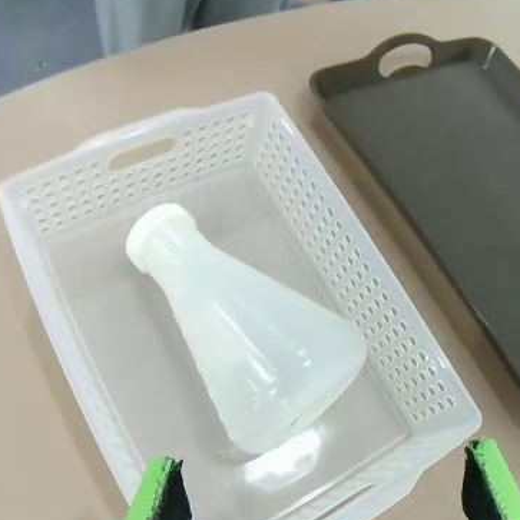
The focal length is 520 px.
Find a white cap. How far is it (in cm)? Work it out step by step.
Position in the image: (166, 217)
Edges: (130, 258), (182, 207)
Apparent size = sqrt((182 - 130)**2 + (258 - 207)**2) = 73 px
True size ~ 5.0 cm
Depth = focal length * true size / apparent size = 520 * 5.0 / 73 = 35.6 cm
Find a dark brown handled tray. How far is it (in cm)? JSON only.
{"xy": [497, 188], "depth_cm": 49.2}
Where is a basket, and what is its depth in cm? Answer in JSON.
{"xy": [234, 161], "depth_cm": 41.3}
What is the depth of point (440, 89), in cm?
52.5
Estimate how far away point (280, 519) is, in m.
0.34
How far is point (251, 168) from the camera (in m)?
0.43
